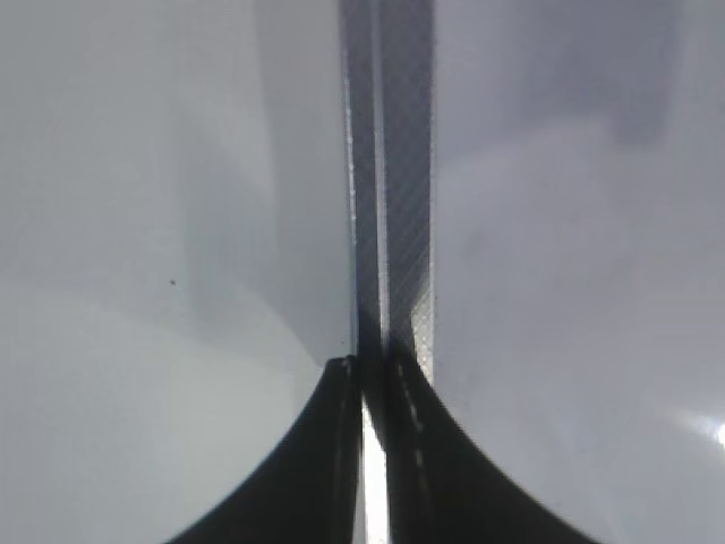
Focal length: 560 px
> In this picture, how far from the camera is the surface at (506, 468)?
12.6 centimetres
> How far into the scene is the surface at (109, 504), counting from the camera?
12.5 centimetres
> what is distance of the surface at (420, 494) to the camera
7.0 centimetres
